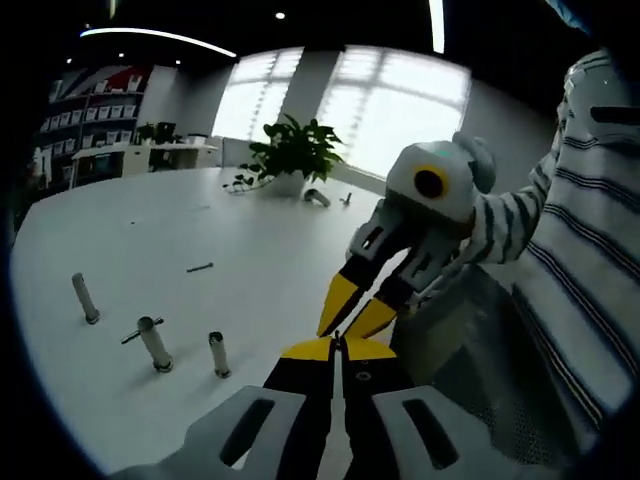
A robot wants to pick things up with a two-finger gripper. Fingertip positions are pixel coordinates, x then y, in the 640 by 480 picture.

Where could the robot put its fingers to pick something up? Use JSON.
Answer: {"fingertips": [[201, 356], [236, 354]]}

